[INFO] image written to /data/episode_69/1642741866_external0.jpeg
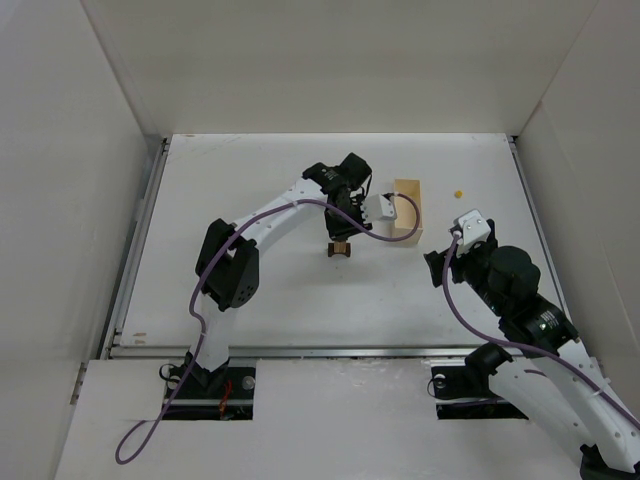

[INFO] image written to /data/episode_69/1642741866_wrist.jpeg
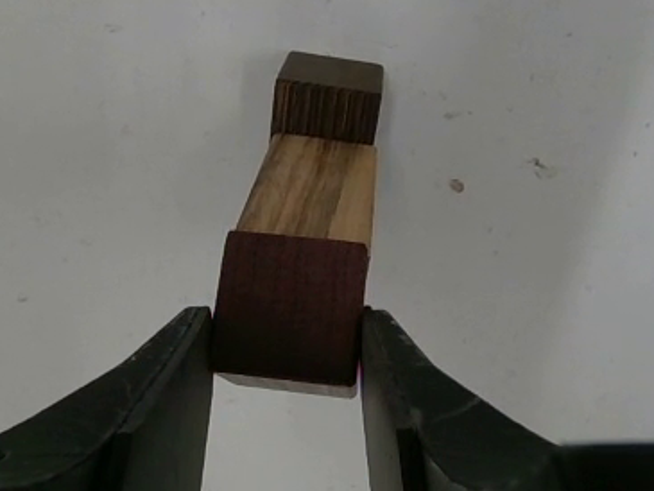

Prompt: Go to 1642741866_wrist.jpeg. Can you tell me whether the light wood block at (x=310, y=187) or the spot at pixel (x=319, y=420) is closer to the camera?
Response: light wood block at (x=310, y=187)

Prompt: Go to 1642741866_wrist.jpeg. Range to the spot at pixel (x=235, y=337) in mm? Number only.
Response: 143

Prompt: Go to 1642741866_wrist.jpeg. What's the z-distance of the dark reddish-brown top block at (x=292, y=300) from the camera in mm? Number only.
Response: 144

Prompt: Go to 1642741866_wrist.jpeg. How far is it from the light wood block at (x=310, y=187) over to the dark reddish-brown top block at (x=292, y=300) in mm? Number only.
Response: 38

